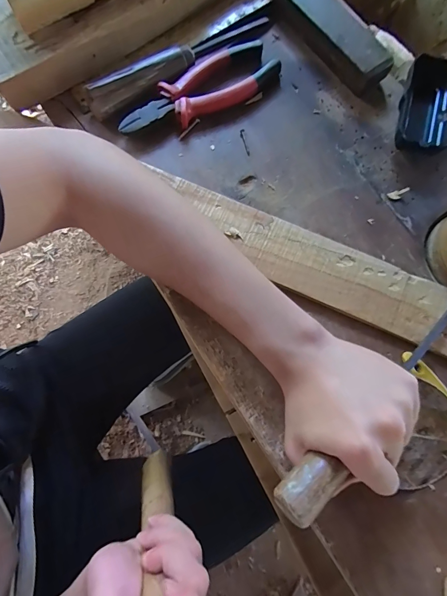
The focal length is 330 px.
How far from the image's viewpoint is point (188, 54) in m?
0.351

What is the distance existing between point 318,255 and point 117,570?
12.17 inches

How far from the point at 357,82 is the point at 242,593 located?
1.168 m

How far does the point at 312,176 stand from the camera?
344 millimetres

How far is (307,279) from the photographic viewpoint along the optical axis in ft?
1.023

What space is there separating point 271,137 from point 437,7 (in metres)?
0.437

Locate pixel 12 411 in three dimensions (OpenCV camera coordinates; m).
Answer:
(-0.261, 0.141, 0.393)

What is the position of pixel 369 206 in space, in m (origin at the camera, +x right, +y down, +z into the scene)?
(0.149, -0.094, 0.340)

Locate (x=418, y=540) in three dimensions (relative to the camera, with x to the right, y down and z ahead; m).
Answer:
(0.156, 0.194, 0.271)

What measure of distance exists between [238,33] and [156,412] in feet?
2.980

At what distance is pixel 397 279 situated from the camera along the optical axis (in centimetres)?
31.5

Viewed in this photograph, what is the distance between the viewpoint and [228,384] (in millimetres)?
297

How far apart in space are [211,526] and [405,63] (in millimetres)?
662

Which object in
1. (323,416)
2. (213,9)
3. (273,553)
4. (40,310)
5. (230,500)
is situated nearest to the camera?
(323,416)

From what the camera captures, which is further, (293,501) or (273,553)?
(273,553)

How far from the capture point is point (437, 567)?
0.269 m

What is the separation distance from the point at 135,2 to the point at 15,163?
0.801 feet

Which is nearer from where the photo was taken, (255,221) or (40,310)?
(255,221)

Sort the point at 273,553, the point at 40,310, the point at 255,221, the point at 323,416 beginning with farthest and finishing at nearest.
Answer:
1. the point at 40,310
2. the point at 273,553
3. the point at 255,221
4. the point at 323,416

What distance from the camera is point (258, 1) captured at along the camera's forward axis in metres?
0.381

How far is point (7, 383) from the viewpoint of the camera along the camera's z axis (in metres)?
0.399

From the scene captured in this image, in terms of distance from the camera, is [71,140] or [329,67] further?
[329,67]

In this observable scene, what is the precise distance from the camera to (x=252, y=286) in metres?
0.265
